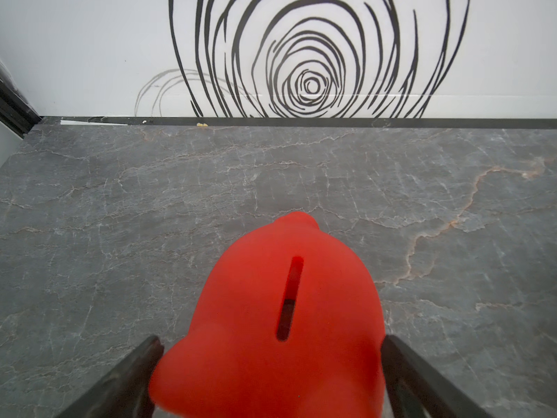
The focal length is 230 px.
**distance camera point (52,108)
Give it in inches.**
13.8 in

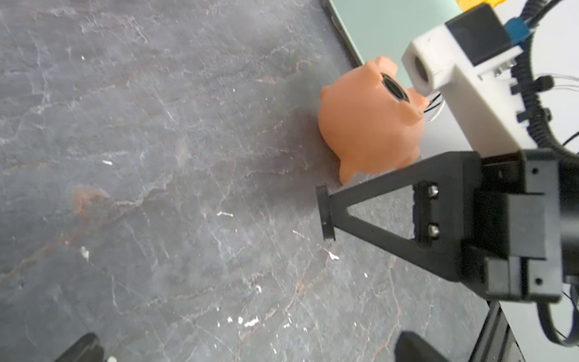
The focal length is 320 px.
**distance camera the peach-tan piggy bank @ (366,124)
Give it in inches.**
13.2 in

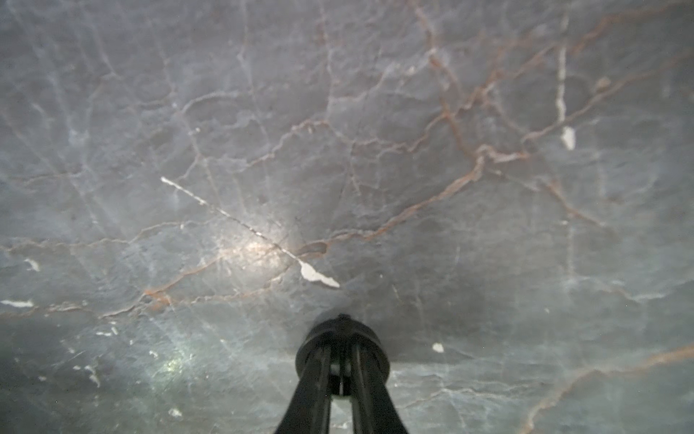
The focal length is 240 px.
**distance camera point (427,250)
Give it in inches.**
3.2 in

